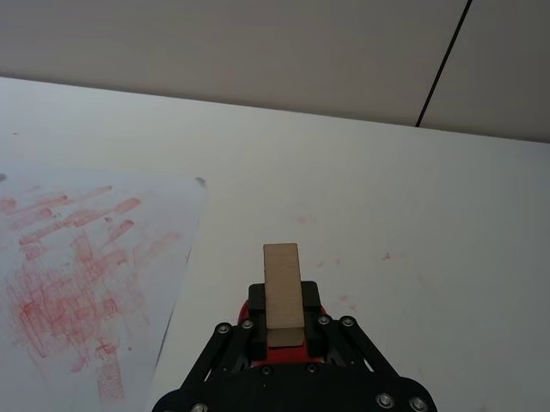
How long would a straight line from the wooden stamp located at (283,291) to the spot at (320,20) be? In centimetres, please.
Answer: about 31.5 cm
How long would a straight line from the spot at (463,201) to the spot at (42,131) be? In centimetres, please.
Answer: about 45.6 cm
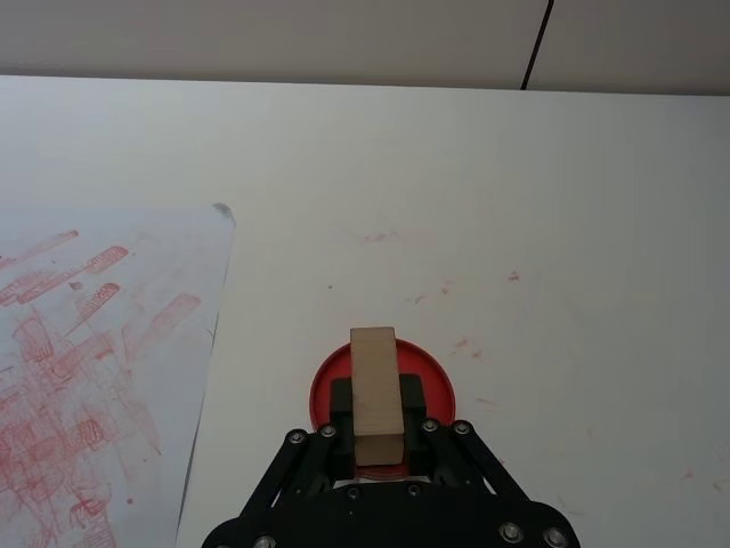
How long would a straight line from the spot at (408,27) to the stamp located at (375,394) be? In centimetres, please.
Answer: about 30.8 cm
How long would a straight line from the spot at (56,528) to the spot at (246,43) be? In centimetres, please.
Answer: about 34.2 cm
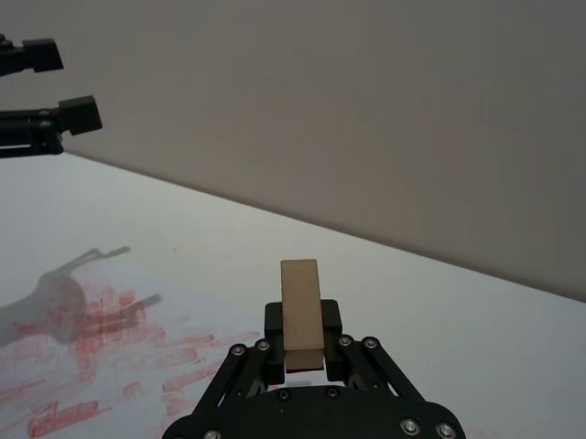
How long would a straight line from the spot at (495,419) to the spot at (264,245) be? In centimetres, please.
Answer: about 26.2 cm
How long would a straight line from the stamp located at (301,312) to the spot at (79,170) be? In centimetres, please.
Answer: about 50.5 cm
